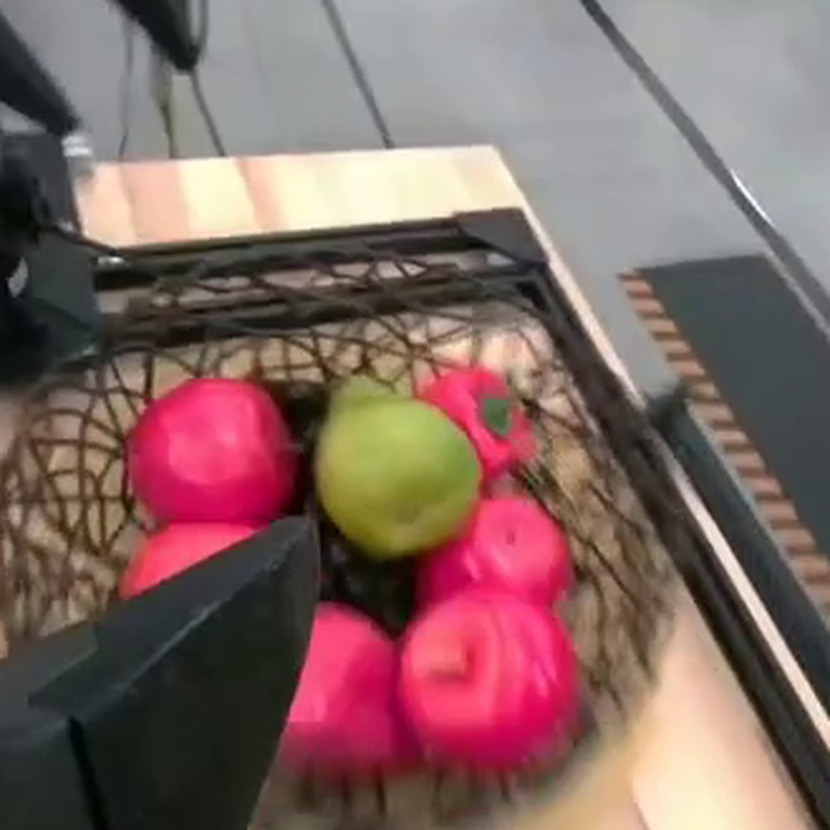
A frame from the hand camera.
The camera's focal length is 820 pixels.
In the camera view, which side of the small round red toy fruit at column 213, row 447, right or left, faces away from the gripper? Left.
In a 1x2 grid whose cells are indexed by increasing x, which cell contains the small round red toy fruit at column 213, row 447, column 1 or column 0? Column 0.
